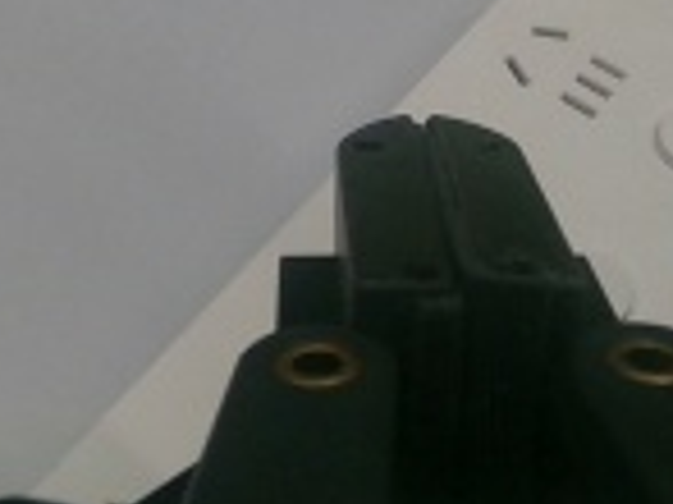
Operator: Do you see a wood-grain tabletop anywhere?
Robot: No.
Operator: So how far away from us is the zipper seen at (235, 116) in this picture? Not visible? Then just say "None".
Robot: None
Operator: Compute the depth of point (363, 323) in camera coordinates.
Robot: 7.8 cm.
